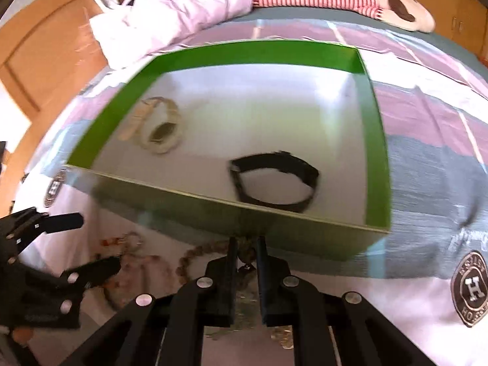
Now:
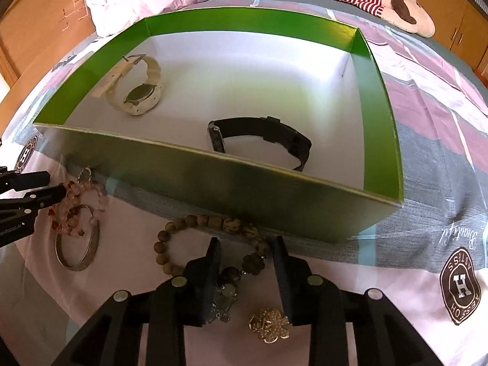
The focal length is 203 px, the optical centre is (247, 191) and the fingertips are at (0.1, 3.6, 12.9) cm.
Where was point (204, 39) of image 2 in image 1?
[216, 73]
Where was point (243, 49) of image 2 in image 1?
[253, 79]
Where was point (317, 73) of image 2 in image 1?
[324, 96]
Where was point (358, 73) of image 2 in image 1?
[359, 95]
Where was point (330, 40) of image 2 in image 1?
[333, 63]
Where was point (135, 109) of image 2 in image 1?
[159, 148]
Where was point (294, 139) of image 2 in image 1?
[304, 169]
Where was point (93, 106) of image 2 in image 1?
[119, 146]
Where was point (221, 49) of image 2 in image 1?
[232, 81]
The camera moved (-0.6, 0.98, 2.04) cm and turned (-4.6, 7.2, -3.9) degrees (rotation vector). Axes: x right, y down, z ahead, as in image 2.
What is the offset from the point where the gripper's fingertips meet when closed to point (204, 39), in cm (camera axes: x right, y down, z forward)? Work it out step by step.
In image 1: (216, 73)
Lens distortion: too large to triangulate
Estimated depth ≈ 19.9 cm
Right of the camera ≈ -5.4 cm
Down from the camera ≈ -19.2 cm
From the fingertips = (right, down, depth) − fingertips = (-5.4, -19.2, 19.9) − (0.1, 3.6, 12.9) = (-5.5, -22.8, 7.0) cm
Between the fingers? no
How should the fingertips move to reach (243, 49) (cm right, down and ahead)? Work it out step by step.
In image 1: (253, 79)
Lens distortion: too large to triangulate
Estimated depth ≈ 20.3 cm
Right of the camera ≈ -0.5 cm
Down from the camera ≈ -17.3 cm
From the fingertips = (right, down, depth) − fingertips = (-0.5, -17.3, 20.3) − (0.1, 3.6, 12.9) = (-0.6, -20.9, 7.4) cm
Between the fingers? no
